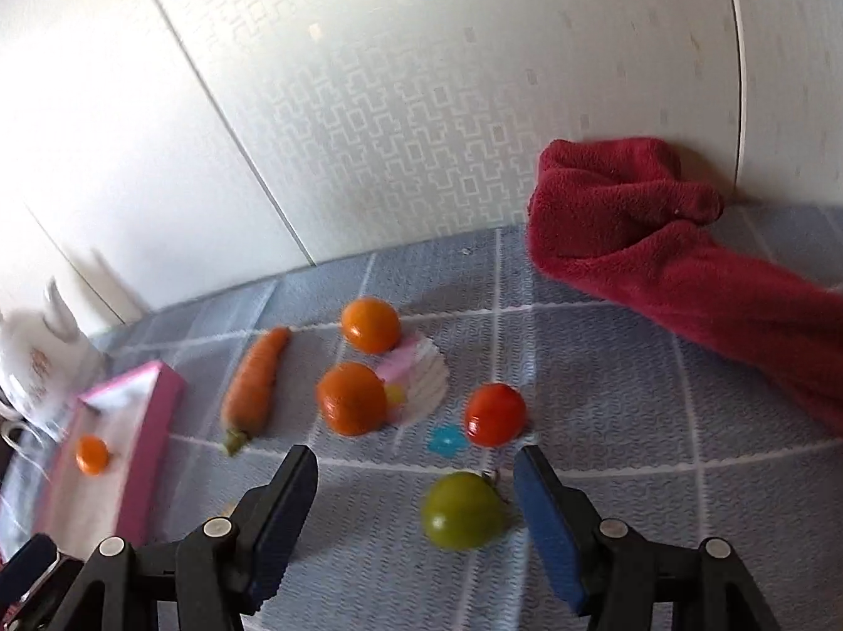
The green fruit at (462, 508), as compared with the red cloth at (615, 220), is found further to the left in the image.
In image terms, the vertical direction the green fruit at (462, 508) must move to reach the red cloth at (615, 220) is up.
Seen from the camera, the offset of the small red tomato at (497, 409) from the green fruit at (462, 508) is 1.9 centimetres to the right, 3.4 centimetres up and 3.0 centimetres forward.
